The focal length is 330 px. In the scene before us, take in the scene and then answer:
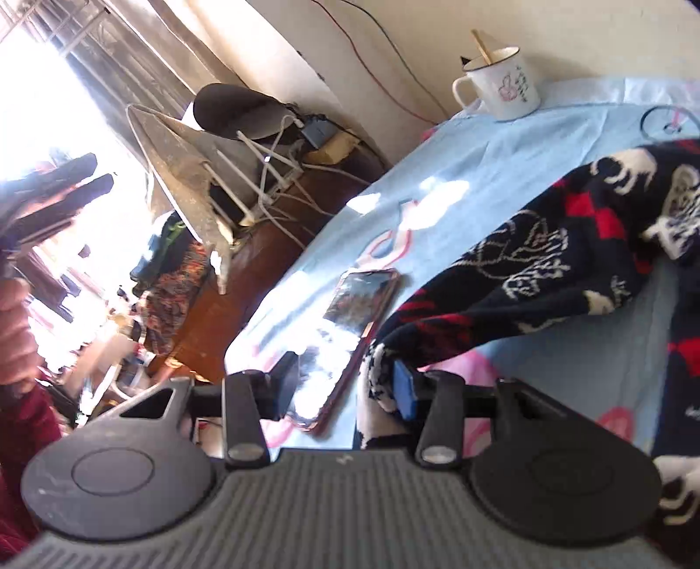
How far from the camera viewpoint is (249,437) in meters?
0.062

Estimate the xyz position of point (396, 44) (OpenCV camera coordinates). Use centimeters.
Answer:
(7.8, -37.4, 40.0)

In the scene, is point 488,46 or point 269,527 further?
point 488,46

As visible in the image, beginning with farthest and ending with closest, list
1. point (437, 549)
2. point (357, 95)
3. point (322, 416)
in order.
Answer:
point (357, 95) → point (322, 416) → point (437, 549)

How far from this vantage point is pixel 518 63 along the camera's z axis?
10.67 inches

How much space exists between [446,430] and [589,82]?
36.8cm

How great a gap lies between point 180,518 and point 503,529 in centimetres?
5.3

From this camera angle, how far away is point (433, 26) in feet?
1.041

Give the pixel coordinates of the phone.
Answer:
[350,332]

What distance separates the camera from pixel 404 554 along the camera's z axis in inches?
1.39

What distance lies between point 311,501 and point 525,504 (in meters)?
0.038

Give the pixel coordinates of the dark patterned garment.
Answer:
(547,270)

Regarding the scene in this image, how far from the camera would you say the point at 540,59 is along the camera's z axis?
245 mm

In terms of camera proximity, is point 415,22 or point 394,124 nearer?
point 415,22

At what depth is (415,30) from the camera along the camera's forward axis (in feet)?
1.141

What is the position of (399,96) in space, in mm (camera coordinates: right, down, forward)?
(96, -342, 513)

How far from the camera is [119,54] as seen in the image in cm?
104.9

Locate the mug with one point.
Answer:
(499, 85)

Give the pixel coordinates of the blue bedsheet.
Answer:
(459,149)

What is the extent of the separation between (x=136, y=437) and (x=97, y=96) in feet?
6.329

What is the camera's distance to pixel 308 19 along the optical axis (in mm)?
439
